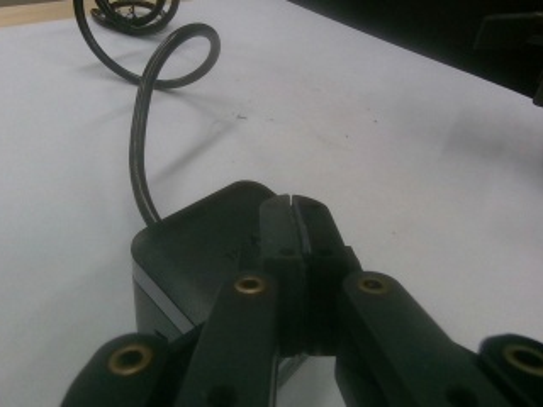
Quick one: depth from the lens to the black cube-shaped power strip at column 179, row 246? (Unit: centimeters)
11.5 cm.
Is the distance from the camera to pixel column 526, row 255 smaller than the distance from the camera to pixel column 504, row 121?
Yes.
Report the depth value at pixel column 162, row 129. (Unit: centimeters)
25.5 cm.
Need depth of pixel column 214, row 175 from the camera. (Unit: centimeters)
23.2 cm.
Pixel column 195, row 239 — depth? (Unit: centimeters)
11.9 cm.
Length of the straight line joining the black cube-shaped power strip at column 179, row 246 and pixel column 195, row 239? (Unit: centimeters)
0.6 cm.
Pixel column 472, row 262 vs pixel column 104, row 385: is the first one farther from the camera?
Yes.
